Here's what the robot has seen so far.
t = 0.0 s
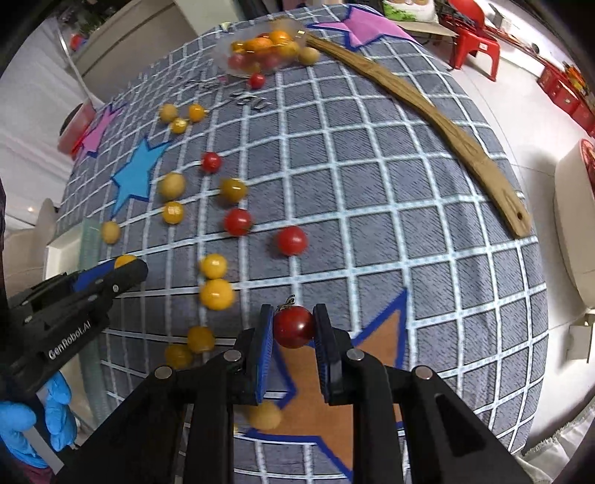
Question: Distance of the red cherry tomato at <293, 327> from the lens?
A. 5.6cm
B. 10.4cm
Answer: B

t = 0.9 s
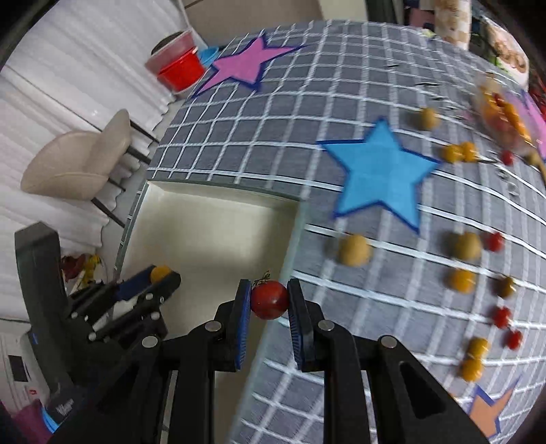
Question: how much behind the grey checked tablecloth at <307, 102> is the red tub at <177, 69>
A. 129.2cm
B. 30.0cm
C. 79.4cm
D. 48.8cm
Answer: C

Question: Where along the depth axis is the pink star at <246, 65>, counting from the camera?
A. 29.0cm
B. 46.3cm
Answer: A

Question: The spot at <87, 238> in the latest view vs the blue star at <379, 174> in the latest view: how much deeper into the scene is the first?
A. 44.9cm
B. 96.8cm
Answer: B

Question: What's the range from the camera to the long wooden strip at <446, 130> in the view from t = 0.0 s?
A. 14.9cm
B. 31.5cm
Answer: A

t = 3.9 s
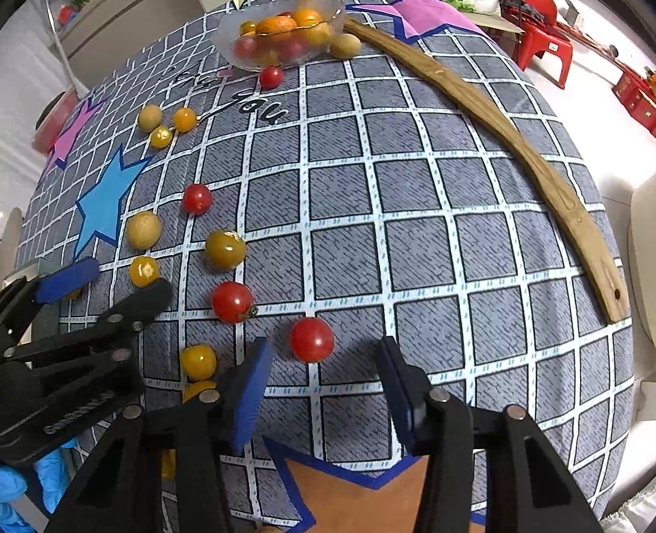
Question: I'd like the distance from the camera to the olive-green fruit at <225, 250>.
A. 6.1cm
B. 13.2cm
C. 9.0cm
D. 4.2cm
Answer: B

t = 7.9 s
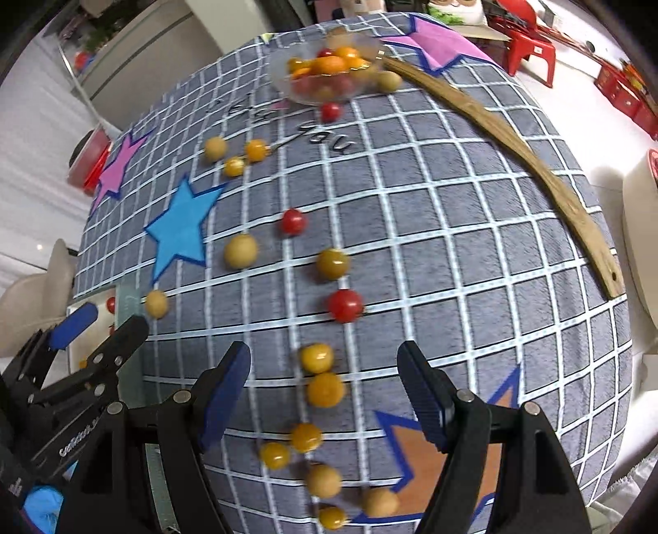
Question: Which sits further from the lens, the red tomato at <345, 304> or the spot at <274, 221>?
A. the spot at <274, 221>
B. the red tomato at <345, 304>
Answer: A

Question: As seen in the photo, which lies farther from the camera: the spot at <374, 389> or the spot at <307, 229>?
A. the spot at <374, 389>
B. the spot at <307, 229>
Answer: B

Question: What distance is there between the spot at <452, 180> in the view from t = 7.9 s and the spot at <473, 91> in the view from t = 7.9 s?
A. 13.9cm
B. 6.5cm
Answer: A

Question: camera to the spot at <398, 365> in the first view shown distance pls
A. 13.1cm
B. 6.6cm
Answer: A

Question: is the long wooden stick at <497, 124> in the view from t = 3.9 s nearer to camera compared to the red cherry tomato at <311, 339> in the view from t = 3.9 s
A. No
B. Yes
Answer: A

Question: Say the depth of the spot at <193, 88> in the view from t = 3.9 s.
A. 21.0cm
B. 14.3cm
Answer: A

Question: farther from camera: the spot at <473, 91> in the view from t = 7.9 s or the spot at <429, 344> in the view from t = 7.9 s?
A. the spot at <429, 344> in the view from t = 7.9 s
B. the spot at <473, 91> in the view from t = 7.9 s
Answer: B

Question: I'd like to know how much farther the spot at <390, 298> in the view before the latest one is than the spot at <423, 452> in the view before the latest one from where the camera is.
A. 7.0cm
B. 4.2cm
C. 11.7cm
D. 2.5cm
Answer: A

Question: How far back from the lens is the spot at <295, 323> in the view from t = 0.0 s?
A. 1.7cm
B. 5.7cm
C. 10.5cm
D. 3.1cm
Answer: C

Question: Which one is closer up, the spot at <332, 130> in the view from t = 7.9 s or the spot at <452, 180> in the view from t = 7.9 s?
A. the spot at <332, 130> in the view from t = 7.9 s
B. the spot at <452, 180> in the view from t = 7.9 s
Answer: B

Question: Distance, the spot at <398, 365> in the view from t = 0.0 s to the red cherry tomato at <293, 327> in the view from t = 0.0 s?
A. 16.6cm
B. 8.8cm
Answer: B

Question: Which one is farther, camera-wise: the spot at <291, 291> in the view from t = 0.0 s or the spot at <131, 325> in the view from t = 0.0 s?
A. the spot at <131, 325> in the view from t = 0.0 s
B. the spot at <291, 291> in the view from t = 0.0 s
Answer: A

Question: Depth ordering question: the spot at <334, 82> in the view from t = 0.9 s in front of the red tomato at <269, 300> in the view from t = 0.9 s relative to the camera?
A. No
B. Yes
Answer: A

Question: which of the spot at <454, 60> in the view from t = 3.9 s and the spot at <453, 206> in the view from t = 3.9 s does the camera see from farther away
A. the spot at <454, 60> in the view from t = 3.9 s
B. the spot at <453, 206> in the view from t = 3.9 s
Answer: A

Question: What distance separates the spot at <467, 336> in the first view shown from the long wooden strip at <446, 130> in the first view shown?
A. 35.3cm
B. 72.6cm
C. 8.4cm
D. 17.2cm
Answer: D

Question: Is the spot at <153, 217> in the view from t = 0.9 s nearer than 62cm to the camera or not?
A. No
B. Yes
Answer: B

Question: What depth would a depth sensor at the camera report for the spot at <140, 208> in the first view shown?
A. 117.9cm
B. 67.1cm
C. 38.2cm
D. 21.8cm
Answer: D

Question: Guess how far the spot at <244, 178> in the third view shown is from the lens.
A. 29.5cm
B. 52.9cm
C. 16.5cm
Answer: C

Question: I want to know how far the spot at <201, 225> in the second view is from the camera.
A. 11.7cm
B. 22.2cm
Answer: B

